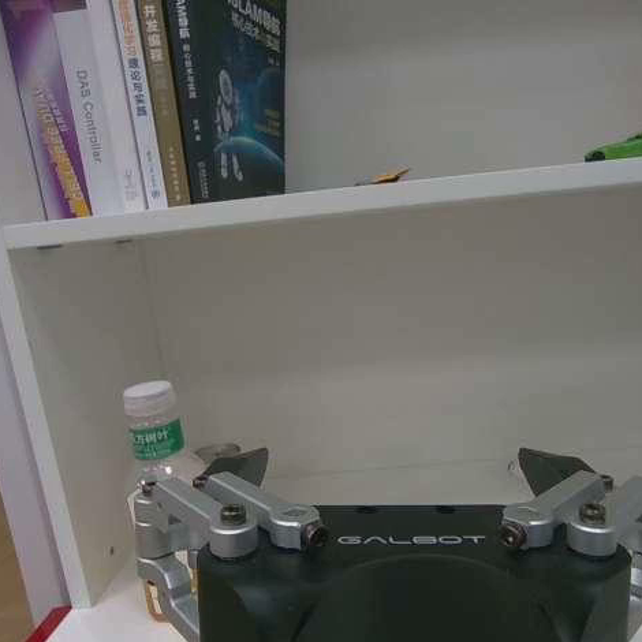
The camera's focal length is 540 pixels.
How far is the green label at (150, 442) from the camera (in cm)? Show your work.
Actual span ≈ 3.9 cm
Endpoints: (132, 447), (181, 436)
Span in the image = √((181 - 132)² + (447 - 436)²) = 50 px
Depth = focal length × actual span / span in the image = 540 × 3.9 / 50 = 42.1 cm
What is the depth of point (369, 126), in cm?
62.4
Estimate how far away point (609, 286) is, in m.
0.653
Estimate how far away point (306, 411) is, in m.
0.698
